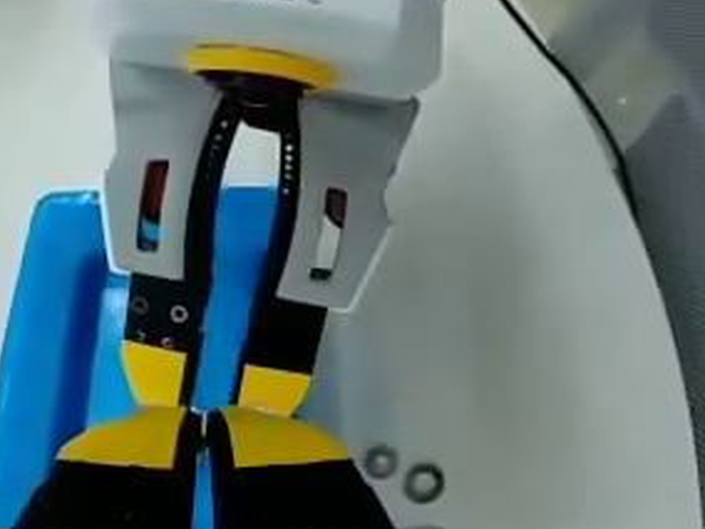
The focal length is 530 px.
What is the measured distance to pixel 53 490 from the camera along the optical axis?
0.07 meters

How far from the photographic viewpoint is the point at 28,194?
27.2cm

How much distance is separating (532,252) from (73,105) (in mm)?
313

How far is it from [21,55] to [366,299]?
0.32 meters

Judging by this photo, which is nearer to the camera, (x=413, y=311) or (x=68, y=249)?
(x=68, y=249)

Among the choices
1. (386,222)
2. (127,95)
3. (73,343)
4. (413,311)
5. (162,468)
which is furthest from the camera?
(413,311)

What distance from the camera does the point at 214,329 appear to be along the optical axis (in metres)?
0.25

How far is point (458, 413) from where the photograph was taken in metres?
0.25

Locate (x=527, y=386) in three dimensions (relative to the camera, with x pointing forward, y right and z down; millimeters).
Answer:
(260, 94, 64)

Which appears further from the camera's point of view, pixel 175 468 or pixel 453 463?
pixel 453 463

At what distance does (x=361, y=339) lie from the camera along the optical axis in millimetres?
261

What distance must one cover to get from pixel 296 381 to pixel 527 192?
0.717 feet

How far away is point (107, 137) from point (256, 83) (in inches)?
10.04

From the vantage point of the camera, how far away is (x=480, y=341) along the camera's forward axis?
26.8 cm

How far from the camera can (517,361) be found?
0.27m

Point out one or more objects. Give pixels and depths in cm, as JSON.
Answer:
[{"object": "container", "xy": [35, 331], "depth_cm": 19.9}]

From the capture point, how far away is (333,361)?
0.833ft

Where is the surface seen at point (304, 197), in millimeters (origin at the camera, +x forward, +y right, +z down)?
(145, -13, -19)
